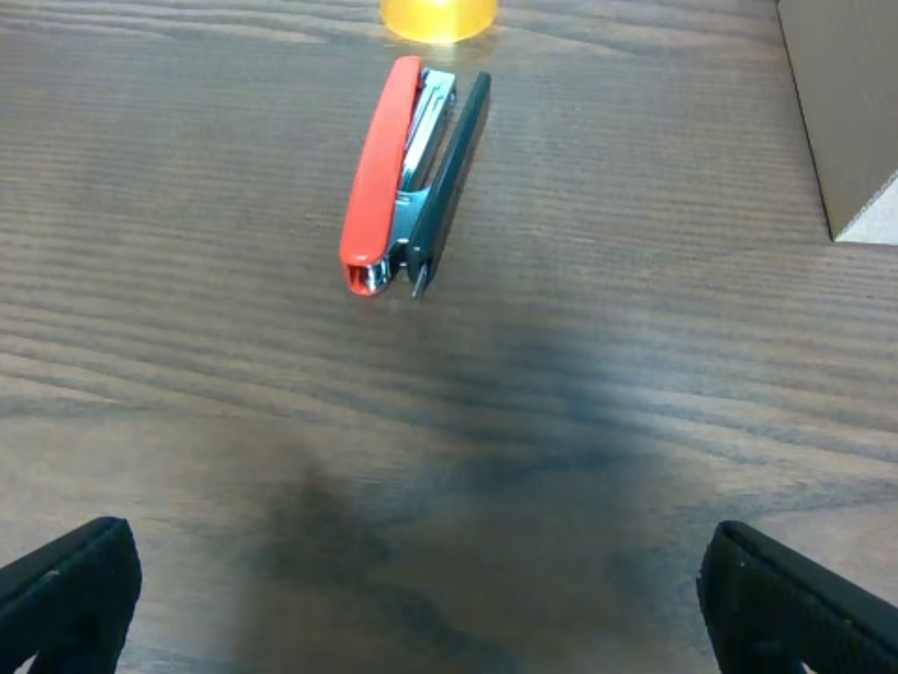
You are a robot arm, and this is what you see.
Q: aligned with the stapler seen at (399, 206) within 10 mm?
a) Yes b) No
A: b)
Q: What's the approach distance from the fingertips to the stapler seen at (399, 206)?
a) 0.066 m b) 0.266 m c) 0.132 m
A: c)
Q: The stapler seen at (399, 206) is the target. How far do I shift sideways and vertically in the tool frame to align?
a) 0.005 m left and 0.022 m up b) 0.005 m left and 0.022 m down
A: a)
